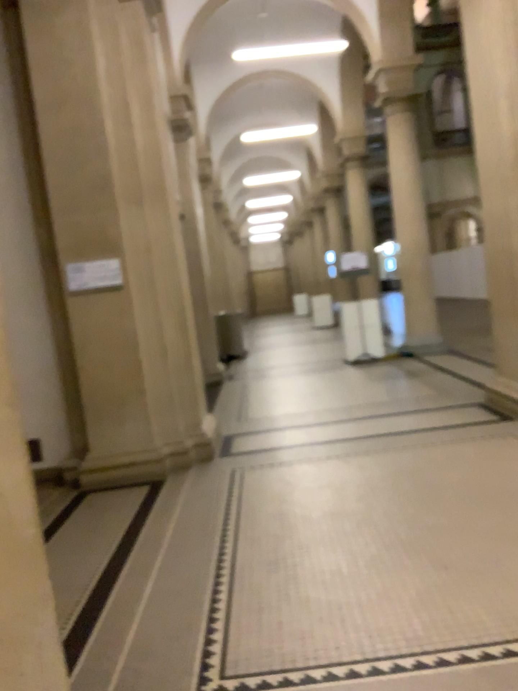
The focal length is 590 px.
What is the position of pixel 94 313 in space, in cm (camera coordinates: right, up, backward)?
(-135, 25, -477)

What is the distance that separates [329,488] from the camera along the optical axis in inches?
156

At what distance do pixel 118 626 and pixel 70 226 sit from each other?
3156 mm

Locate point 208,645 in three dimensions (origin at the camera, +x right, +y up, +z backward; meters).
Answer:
(-0.21, -1.23, -2.39)

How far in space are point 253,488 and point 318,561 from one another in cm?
127

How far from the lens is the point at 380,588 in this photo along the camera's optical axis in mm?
2619

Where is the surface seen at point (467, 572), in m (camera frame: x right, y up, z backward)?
(0.94, -1.04, -2.67)

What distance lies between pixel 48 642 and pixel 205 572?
60.4 inches

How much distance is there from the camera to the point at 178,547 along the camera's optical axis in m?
3.35

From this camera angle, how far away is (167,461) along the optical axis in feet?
16.3

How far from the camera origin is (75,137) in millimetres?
4633

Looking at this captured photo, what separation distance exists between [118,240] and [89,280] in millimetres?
407

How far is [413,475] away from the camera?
4.01m

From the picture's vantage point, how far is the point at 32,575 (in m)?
1.49

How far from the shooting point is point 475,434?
15.5 feet

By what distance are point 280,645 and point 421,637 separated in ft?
1.80

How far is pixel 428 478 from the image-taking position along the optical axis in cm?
392

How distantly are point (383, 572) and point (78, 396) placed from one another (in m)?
3.02
